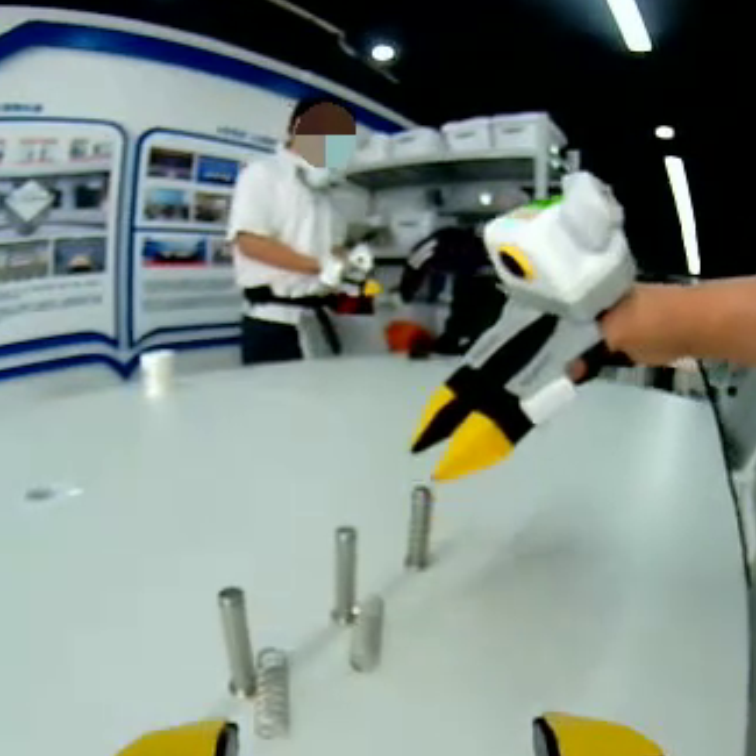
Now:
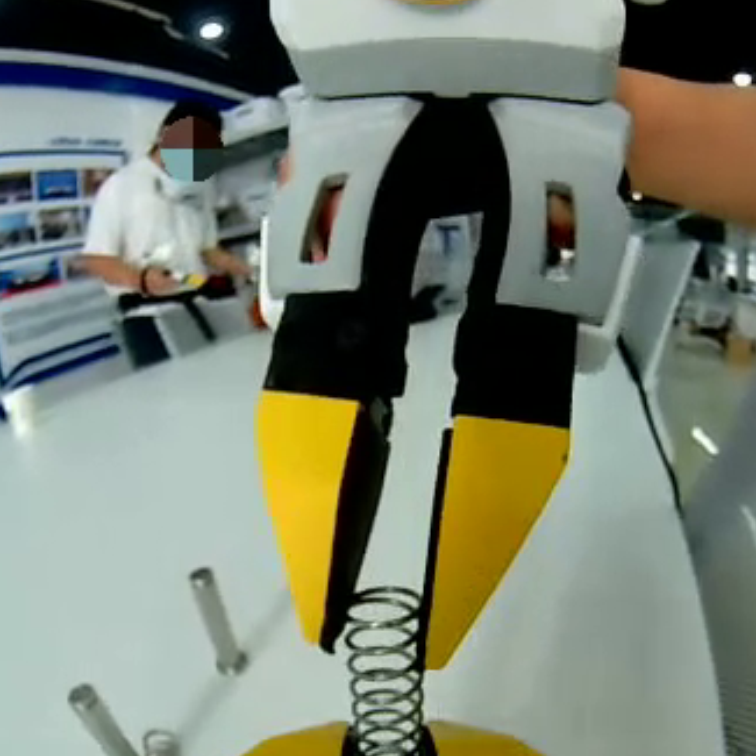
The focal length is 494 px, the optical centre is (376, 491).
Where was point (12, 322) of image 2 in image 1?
[153, 290]
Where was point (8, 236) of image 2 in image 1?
[162, 208]
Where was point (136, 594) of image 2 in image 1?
[262, 546]
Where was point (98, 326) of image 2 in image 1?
[233, 314]
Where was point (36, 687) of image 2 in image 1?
[154, 599]
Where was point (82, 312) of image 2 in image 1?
[220, 297]
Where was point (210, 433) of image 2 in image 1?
[342, 433]
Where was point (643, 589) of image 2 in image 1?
[703, 637]
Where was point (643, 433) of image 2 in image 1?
[732, 514]
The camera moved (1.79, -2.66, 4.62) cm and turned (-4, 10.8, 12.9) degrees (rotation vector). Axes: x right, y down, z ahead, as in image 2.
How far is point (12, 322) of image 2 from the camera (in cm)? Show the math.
In image 1: (153, 290)
Lens distortion: too large to triangulate
Depth ≈ 172.7 cm
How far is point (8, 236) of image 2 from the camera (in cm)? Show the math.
In image 1: (162, 208)
Lens distortion: too large to triangulate
Depth ≈ 156.4 cm
